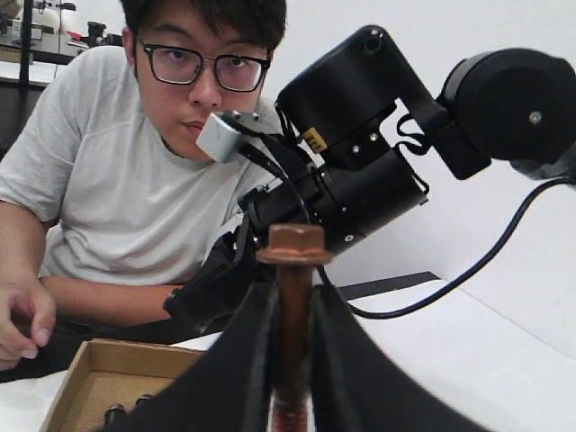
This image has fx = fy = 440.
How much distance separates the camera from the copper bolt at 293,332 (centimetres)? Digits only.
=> 11.0
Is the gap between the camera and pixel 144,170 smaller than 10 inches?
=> no
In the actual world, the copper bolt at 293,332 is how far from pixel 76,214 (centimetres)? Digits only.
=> 63.3
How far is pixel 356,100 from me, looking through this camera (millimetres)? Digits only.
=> 256
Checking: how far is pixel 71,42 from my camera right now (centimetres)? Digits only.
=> 206.8
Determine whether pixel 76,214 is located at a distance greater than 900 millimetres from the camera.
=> no
